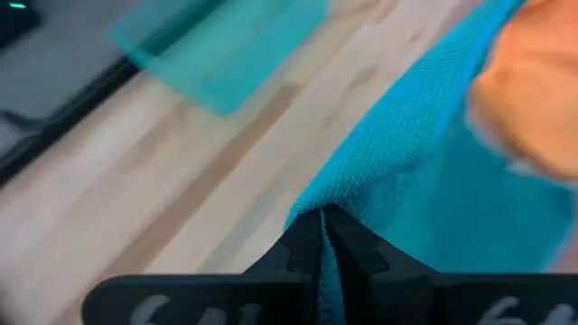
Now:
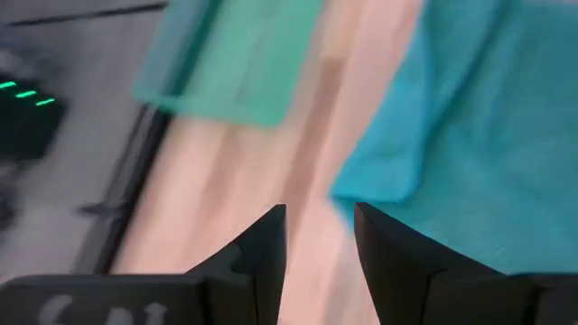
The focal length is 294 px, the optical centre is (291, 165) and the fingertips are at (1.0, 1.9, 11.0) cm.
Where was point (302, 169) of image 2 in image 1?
[225, 161]
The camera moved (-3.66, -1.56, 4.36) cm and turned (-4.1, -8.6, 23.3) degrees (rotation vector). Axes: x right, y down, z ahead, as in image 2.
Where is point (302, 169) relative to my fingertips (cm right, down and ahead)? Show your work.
Same point in image 1: (225, 161)
Lens distortion: small
Without the rotation = (225, 161) rotated by (4.1, 8.6, -23.3) degrees = (269, 158)
Parallax in x = 269 - 302 = -33 px
Pixels from centre = 269 - 291 = -22 px
Depth = (focal length * move right - pixels from centre * move ahead) / parallax = (294 * (-3.66) - (-22) * 4.36) / (-33) = (-1076.04 - (-95.92)) / (-33) = -980.12 / (-33) = 29.7 cm
Right of the camera = (x - centre x) * depth / focal length = (302 - 291) * 29.7 / 294 = 1.1 cm
Down from the camera = (y - centre y) * depth / focal length = (169 - 165) * 29.7 / 294 = 0.4 cm
Offset = (right, down, depth) - fingertips = (1.1, 0.4, 29.7) - (1.0, 1.9, 11.0) = (0.1, -1.5, 18.7) cm
Between the fingers? no
